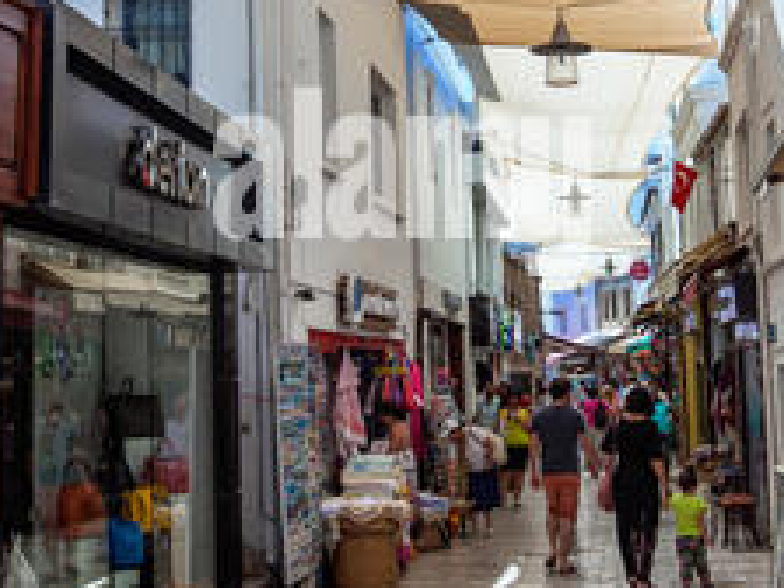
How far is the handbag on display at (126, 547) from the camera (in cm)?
883.2
